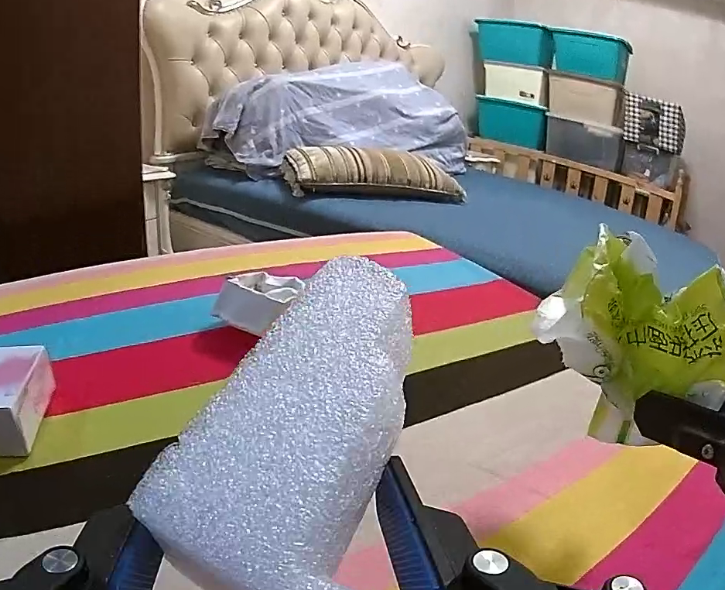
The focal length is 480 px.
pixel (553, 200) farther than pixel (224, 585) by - 1.89m.
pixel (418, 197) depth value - 1.51m.
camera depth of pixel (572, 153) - 3.09m.
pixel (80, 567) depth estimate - 0.06m.
